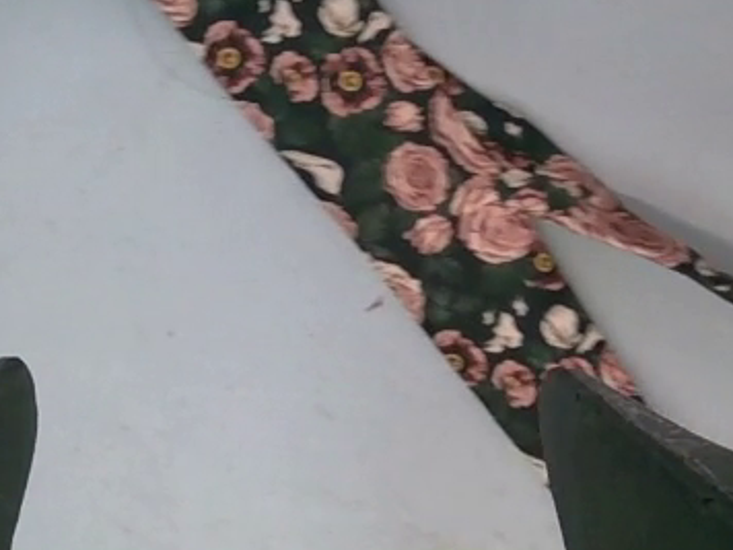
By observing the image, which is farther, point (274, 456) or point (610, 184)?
point (610, 184)

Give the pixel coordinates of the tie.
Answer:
[384,161]

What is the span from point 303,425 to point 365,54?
134mm

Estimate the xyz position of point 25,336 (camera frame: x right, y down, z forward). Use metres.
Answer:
(-0.119, 0.022, 0.300)

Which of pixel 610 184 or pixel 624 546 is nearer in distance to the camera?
pixel 624 546

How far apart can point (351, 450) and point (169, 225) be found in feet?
0.343

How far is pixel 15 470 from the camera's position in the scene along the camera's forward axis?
0.453 feet

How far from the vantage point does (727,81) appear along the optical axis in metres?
0.349

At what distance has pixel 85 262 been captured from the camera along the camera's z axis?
304 mm

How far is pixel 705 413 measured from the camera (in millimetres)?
351

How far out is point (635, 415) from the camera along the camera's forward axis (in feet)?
0.399

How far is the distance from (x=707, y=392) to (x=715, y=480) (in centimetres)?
27.0

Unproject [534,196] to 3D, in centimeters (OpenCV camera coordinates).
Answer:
(5.9, -2.8, 31.9)

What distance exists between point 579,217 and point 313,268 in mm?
96

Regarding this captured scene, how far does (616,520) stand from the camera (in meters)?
0.117

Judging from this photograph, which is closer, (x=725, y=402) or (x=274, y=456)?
(x=274, y=456)

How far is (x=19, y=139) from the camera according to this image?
29.8 cm

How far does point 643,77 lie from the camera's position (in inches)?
13.49
